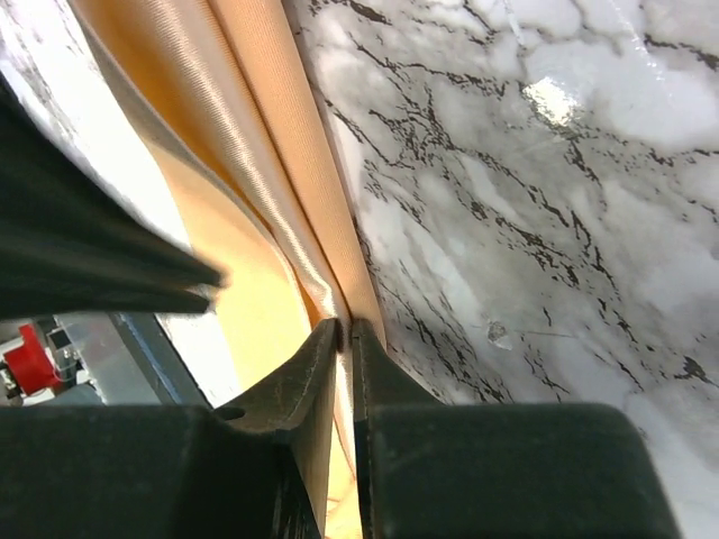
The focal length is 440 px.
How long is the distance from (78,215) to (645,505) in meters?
0.108

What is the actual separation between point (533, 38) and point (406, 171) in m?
0.043

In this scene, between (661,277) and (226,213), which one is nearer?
(661,277)

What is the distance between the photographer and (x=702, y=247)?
7.8 centimetres

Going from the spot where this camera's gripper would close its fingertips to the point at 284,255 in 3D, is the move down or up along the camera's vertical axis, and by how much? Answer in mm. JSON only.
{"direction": "up", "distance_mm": 25}

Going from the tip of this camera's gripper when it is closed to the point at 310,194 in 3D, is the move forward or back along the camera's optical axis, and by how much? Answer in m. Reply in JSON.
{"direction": "back", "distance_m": 0.018}

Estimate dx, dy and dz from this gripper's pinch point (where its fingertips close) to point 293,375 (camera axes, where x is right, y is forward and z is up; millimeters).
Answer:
(-9, -53, -3)

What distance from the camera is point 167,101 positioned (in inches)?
5.29

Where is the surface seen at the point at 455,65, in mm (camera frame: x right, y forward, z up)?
(20, 95, 45)

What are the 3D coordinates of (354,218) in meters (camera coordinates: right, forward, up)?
(-0.003, 0.138, 0.017)

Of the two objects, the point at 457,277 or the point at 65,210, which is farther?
the point at 457,277

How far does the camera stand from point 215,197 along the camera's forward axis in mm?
156

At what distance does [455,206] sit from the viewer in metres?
0.110

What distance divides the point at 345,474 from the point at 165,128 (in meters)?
0.148

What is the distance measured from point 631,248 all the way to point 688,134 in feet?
0.074

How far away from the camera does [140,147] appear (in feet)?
0.753

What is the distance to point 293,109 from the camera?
12.2 centimetres

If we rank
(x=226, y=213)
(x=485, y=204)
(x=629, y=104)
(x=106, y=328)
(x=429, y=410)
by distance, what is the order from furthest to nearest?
(x=106, y=328)
(x=226, y=213)
(x=485, y=204)
(x=629, y=104)
(x=429, y=410)

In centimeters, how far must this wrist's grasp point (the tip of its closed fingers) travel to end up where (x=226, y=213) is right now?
6.1

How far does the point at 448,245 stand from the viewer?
0.382 feet

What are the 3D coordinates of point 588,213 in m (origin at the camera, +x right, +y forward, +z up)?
(0.046, 0.089, 0.012)

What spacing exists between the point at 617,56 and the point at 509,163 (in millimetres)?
27

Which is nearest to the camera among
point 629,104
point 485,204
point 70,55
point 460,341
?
point 629,104

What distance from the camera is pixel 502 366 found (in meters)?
0.120

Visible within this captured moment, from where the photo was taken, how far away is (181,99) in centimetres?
13.0

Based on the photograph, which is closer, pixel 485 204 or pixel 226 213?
pixel 485 204
